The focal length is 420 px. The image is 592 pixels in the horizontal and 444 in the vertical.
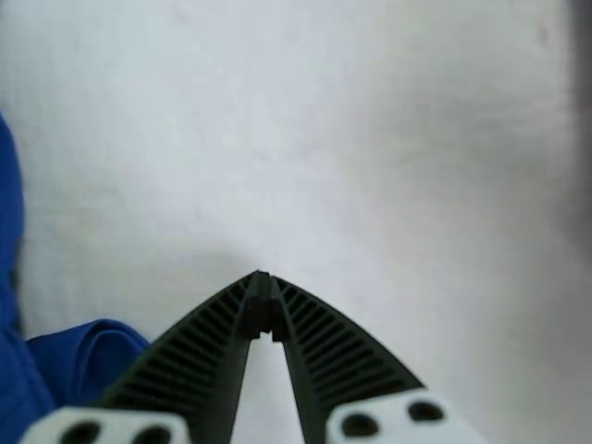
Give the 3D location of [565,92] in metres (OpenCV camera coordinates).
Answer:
(0.089, -0.043, 0.138)

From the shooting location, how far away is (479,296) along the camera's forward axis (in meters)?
0.149

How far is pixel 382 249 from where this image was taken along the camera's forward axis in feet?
0.492

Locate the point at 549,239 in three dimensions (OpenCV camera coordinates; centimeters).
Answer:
(8.9, 0.6, 14.6)

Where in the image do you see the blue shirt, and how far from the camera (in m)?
(66, 365), 0.137 m

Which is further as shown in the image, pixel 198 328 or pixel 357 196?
pixel 357 196

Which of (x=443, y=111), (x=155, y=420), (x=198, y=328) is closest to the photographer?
(x=155, y=420)

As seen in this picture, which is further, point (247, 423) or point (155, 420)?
point (247, 423)

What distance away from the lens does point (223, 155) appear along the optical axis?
5.92 inches

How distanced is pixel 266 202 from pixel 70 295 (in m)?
0.077

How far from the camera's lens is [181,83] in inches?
5.90

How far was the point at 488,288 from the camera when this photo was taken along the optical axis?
0.488 feet

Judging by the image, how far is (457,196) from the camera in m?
0.148

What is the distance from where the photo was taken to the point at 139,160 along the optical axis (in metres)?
0.151

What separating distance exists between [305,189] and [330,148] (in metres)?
0.017

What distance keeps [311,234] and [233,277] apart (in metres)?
0.032

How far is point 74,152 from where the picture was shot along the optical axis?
15.1 cm

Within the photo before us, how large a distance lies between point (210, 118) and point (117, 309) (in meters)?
0.076
